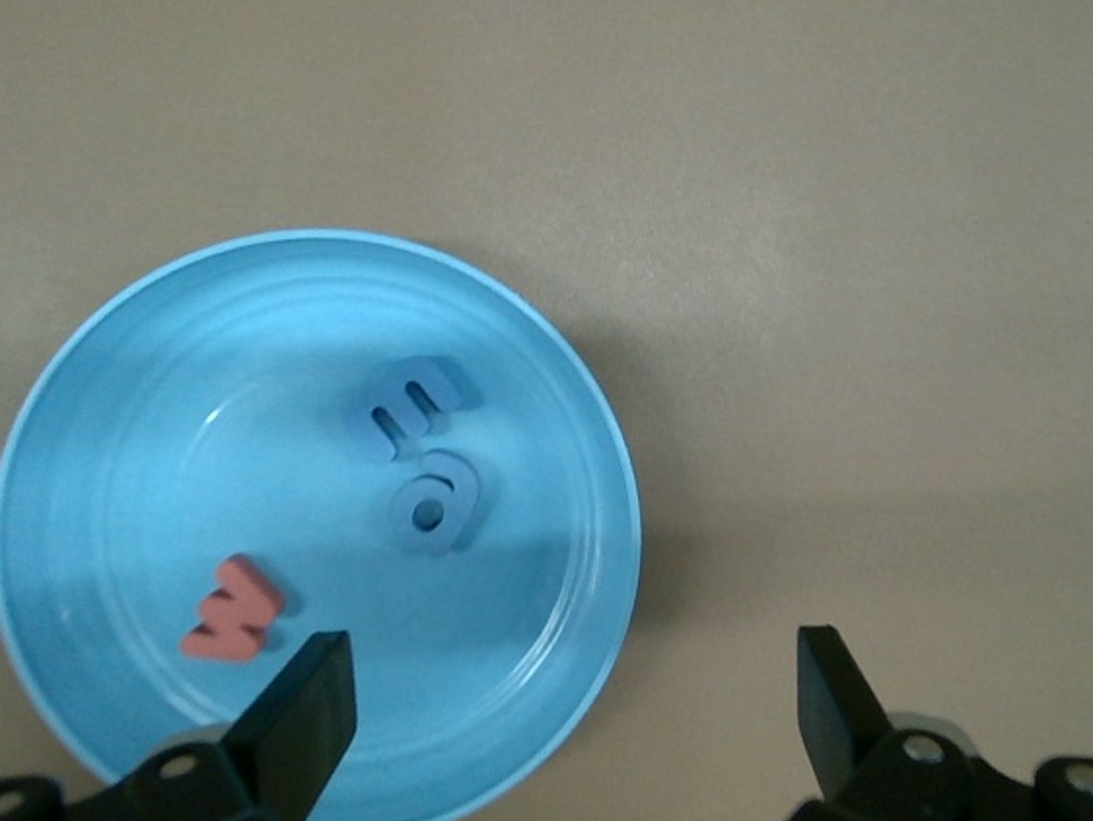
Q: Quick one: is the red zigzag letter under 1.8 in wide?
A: yes
